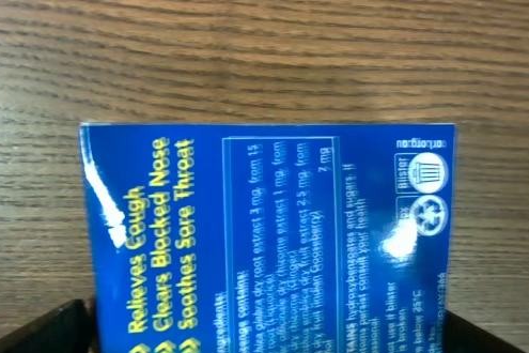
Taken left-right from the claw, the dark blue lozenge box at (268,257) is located 0.1 inches to the right.
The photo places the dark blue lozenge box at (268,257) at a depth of 3.1 inches.
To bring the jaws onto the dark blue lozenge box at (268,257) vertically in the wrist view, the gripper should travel 1.0 inches up.
